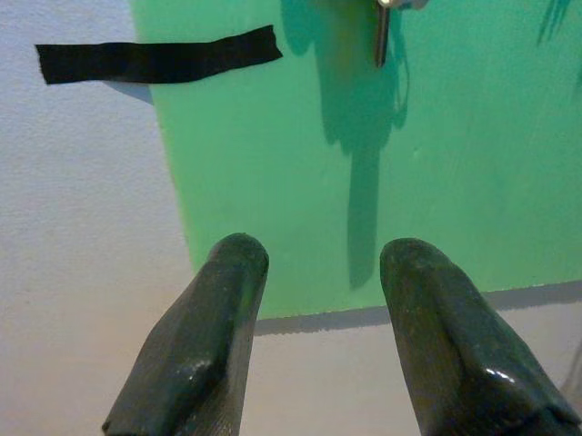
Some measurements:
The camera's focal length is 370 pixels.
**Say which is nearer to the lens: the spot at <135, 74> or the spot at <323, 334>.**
the spot at <135, 74>

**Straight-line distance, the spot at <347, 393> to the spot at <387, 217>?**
approx. 18.5 cm

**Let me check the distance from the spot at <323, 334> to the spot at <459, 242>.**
approx. 11.4 cm

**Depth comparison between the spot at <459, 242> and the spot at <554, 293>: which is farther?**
the spot at <554, 293>

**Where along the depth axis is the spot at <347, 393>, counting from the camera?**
approx. 31.6 cm

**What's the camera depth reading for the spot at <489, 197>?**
approx. 21.3 cm

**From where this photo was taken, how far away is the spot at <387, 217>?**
approx. 21.0 cm

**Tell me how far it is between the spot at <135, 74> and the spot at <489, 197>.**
approx. 19.7 cm

